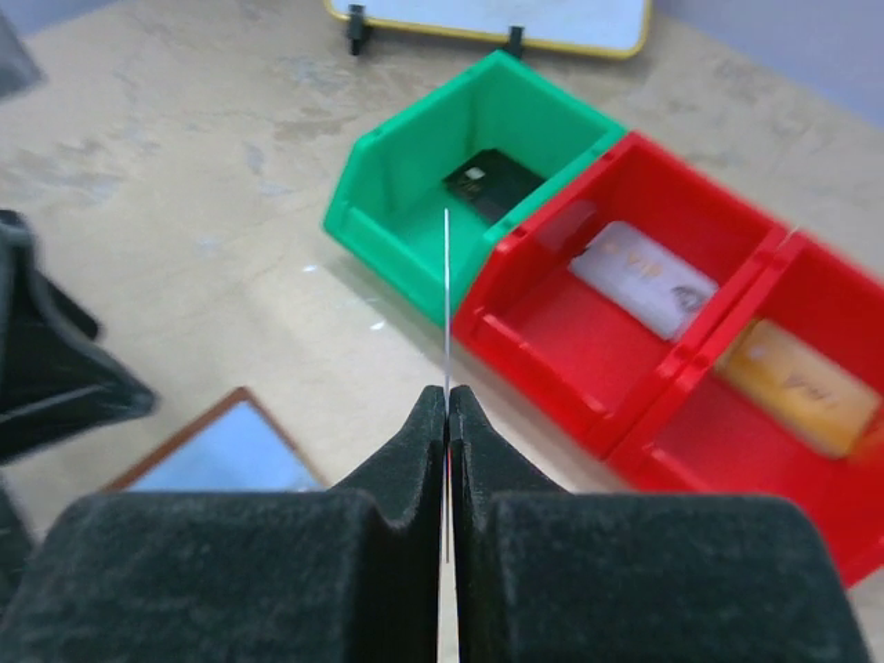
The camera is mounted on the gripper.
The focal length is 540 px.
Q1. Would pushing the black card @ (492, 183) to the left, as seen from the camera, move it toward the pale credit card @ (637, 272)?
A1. no

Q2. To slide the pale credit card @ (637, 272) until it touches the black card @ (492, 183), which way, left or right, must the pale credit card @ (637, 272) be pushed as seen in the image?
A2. left

